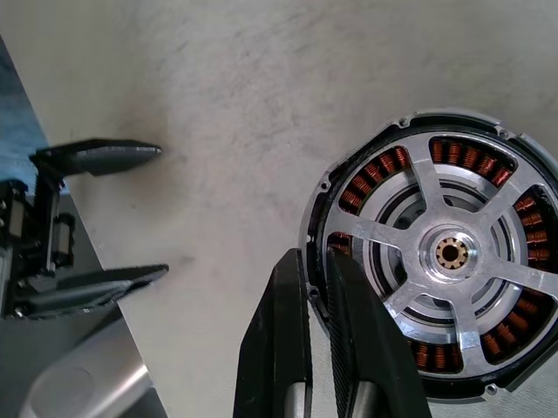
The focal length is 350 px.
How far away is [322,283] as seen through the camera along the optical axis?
0.322 feet

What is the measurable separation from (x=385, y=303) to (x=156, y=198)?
0.166 m

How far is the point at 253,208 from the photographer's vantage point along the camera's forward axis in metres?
0.191

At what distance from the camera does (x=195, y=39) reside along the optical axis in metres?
0.232

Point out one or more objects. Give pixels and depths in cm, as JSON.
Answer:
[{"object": "motor housing", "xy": [418, 119], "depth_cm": 10.0}, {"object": "spoked rotor", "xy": [452, 255], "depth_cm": 9.4}]

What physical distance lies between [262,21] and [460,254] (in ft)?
0.604

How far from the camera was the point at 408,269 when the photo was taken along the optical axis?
0.095m

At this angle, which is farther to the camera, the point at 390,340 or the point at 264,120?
the point at 264,120

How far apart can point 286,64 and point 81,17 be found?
0.214m

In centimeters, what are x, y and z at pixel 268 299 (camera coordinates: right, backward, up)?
(-0.2, -7.8, -2.1)

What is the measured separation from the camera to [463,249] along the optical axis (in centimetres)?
9.3

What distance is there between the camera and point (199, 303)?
0.631ft

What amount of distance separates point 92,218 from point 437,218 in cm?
22.3

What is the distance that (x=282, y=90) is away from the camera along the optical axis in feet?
0.650

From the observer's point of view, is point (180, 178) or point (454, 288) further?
point (180, 178)

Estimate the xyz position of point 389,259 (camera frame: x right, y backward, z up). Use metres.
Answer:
(0.033, -0.101, -0.016)

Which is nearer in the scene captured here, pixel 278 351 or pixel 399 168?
pixel 278 351

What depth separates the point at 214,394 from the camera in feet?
0.589
